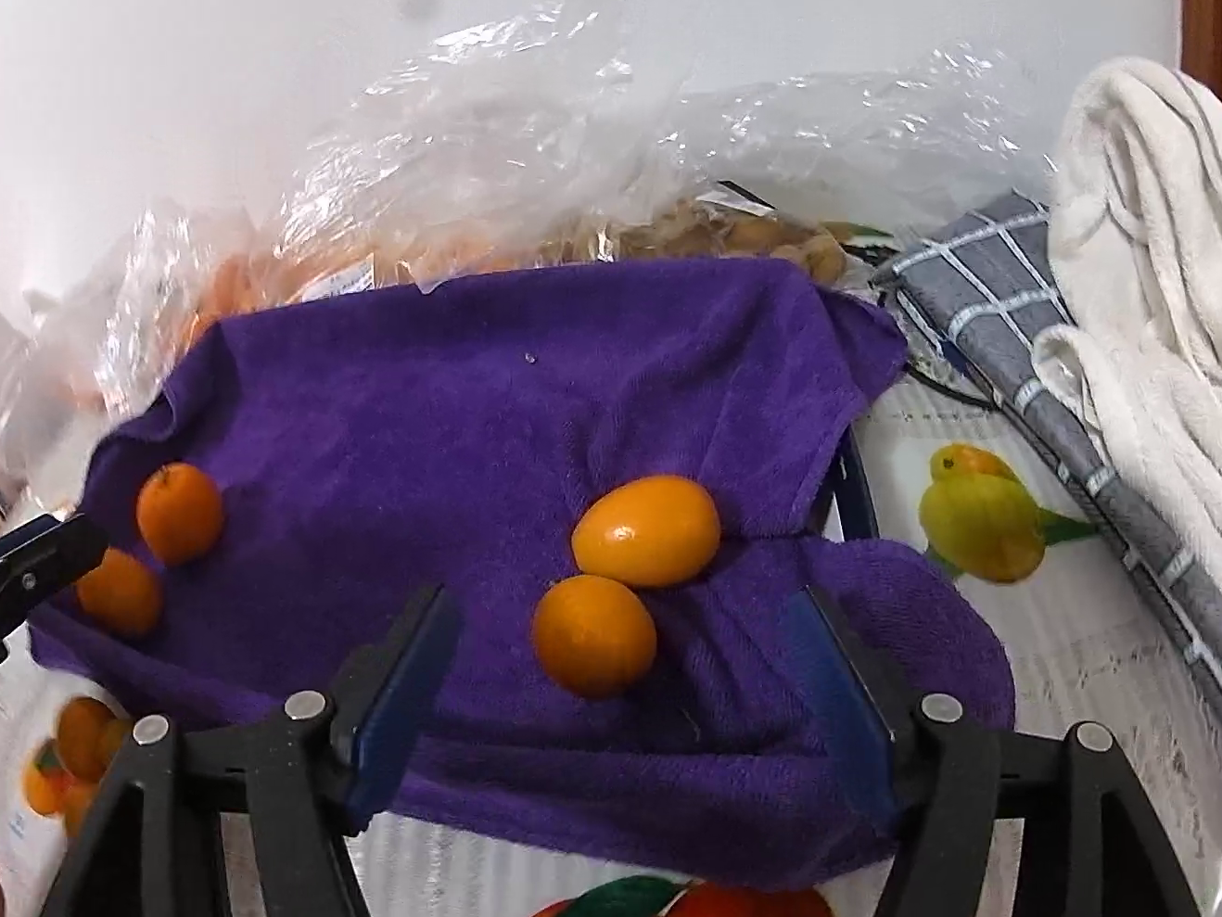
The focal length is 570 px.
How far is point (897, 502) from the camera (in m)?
0.18
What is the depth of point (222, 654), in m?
0.16
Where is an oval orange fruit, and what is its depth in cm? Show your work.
Pixel: (655, 531)
Edge pixels: (572, 539), (719, 525)
Span in the image = sqrt((719 - 572)**2 + (539 - 525)**2) = 148 px
Physical span ~ 4.1 cm
Distance from the camera = focal length * physical span / span in the image = 570 * 4.1 / 148 = 15.8 cm
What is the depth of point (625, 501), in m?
0.16
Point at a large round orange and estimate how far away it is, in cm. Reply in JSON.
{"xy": [181, 510], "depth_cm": 17.6}
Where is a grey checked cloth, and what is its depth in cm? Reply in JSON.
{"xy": [973, 288], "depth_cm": 20.5}
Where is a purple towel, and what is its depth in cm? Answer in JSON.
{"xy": [397, 439], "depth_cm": 22.9}
